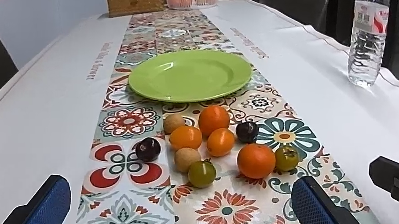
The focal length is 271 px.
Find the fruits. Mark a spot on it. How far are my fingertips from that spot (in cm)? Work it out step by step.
Where the fingertips would meet: pixel (180, 171), depth ≈ 13.1 cm
Fruits: pixel (215, 143), depth ≈ 29.6 cm
Forward = object depth - fingertip depth = 29.6 - 13.1 = 16.5 cm
Right of the fingertips ≈ 3.8 cm
Down from the fingertips ≈ 1.2 cm
Distance = √(forward² + right² + down²) = √(16.5² + 3.8² + 1.2²) = 17.0 cm
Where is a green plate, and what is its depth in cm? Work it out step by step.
Pixel: (189, 76)
Opposite edges: (128, 80), (252, 72)
Apparent size = √((252 - 128)² + (80 - 72)²) = 124 px
Actual size ≈ 21.6 cm
Distance from the camera = focal length × actual size / apparent size = 271 × 21.6 / 124 = 47.2 cm
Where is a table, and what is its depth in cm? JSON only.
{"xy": [17, 119], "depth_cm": 42.5}
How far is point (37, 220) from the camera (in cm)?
7.8
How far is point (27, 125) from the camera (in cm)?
40.3
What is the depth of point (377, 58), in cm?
38.5
